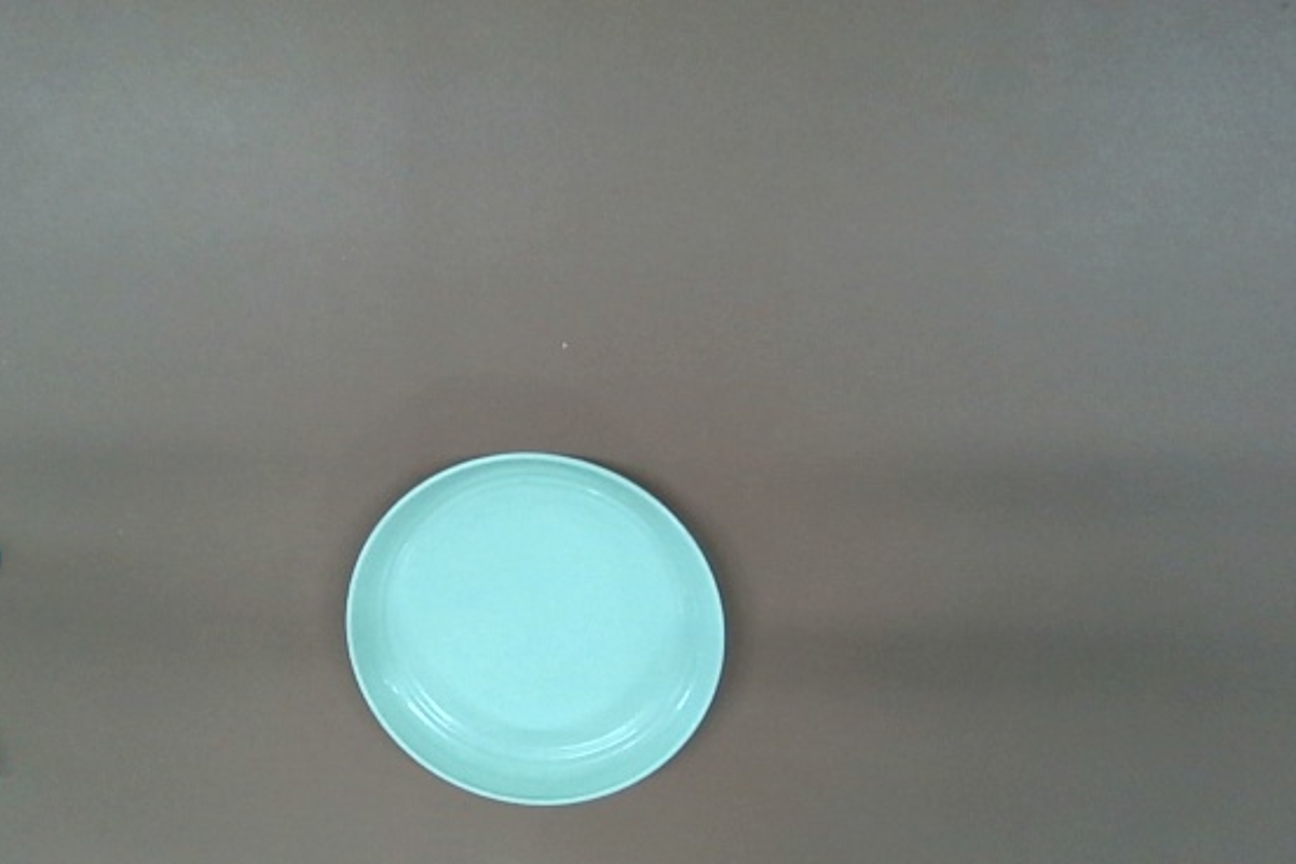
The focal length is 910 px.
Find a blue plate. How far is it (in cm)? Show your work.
Pixel: (537, 609)
Edge pixels: (348, 629), (722, 629)
Size in the image = 722 - 348 = 374 px
Actual size ≈ 19.7 cm
Depth = focal length * actual size / size in the image = 910 * 19.7 / 374 = 47.9 cm
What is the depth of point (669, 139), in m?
0.414
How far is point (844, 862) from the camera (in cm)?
52.3
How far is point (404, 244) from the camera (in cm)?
44.0
